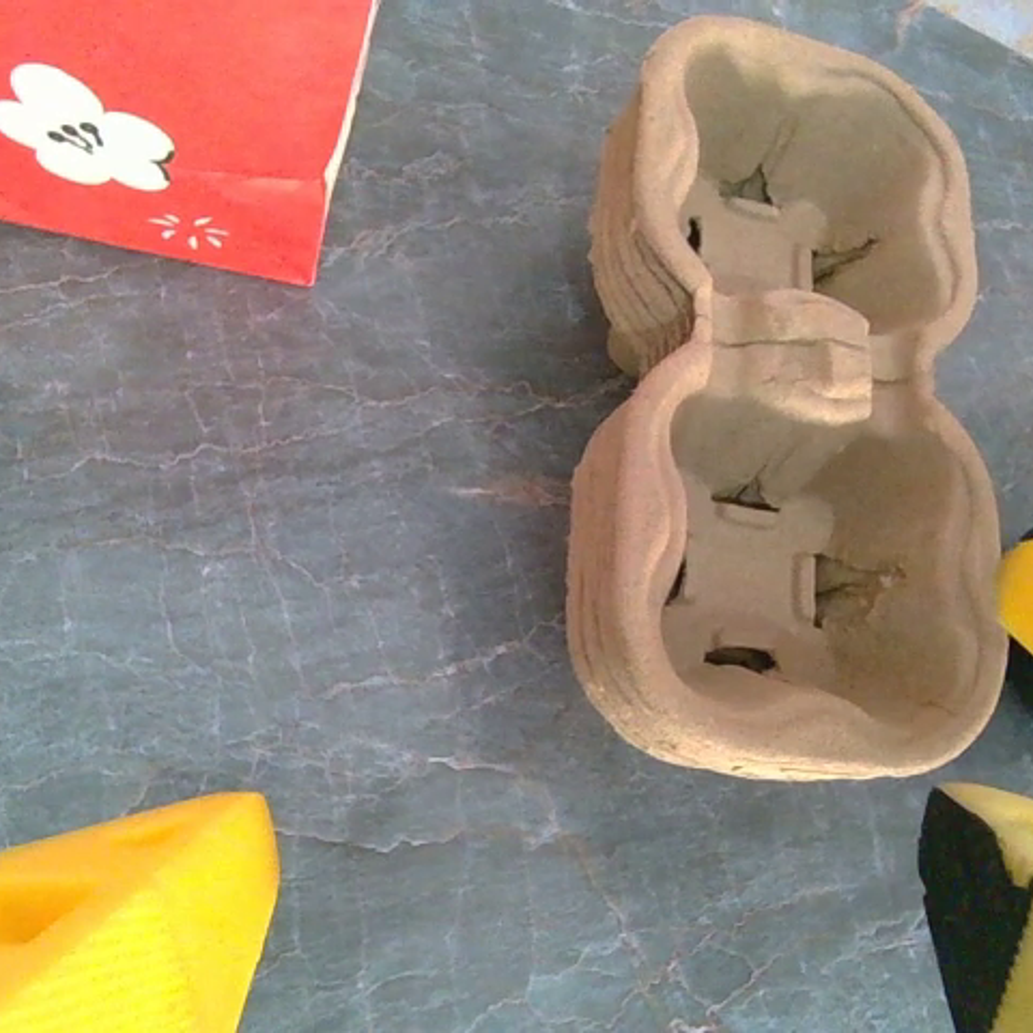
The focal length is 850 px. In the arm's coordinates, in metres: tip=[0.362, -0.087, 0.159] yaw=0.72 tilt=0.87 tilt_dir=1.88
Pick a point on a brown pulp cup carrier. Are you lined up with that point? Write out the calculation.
Brown pulp cup carrier: pixel (786, 543)
Where the gripper would land if lowered vertically: (360, 817)
Gap right in the picture ≈ 0.111 m
Gap up in the picture ≈ 0.076 m
Picture right, in the arm's axes = (cos(yaw), sin(yaw)) = (cos(0.72), sin(0.72)) = (0.752, 0.659)
Picture up, in the arm's axes = (-sin(yaw), cos(yaw)) = (-0.659, 0.752)
Move = gap right * picture right + gap up * picture up = 0.111 * (0.752, 0.659) + 0.076 * (-0.659, 0.752) = (0.033, 0.130) m
Goal = tip + move = (0.362, -0.087) + (0.033, 0.130) = (0.395, 0.043) m
Length of the move = sqrt(0.033^2 + 0.130^2) = 0.134 m
Lined up (within 0.02 m)? 0.134 >= 0.02, so no
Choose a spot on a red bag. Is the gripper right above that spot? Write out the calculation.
Red bag: pixel (168, 128)
Where the gripper would land if lowered vertically: (360, 817)
Gap right in the picture ≈ -0.065 m
Gap up in the picture ≈ 0.144 m
Picture right, in the arm's axes = (cos(yaw), sin(yaw)) = (cos(0.72), sin(0.72)) = (0.752, 0.659)
Picture up, in the arm's axes = (-sin(yaw), cos(yaw)) = (-0.659, 0.752)
Move = gap right * picture right + gap up * picture up = -0.065 * (0.752, 0.659) + 0.144 * (-0.659, 0.752) = (-0.144, 0.065) m
Goal = tip + move = (0.362, -0.087) + (-0.144, 0.065) = (0.218, -0.022) m
Length of the move = sqrt((-0.144)^2 + 0.065^2) = 0.158 m
Lined up (within 0.02 m)? 0.158 >= 0.02, so no
